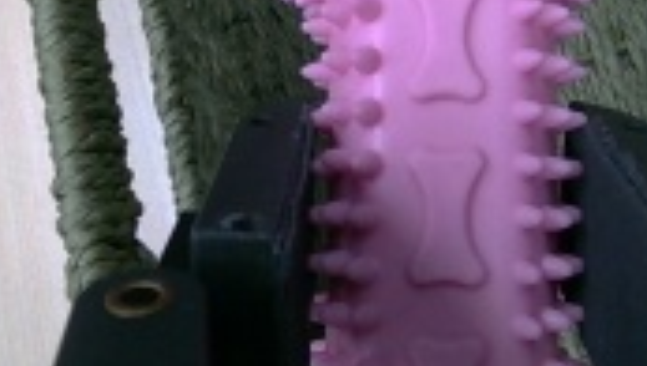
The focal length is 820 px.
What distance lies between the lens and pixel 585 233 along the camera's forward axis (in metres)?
0.084

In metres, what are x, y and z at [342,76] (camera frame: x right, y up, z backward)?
(0.002, 0.011, -0.080)

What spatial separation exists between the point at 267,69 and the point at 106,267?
0.137 metres

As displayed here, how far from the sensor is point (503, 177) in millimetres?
76

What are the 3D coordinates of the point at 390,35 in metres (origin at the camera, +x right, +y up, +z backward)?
(0.007, 0.014, -0.077)

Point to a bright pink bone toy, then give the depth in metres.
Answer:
(446,50), 0.076 metres

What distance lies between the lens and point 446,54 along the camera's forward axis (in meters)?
0.076

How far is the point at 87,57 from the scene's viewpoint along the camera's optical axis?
13.6 centimetres

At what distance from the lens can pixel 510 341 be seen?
0.076 m

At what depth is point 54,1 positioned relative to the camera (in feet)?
0.441

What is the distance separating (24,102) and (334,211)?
0.223 metres

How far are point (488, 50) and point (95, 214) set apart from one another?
74 mm

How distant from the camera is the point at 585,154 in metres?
0.084

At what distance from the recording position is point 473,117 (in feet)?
0.249
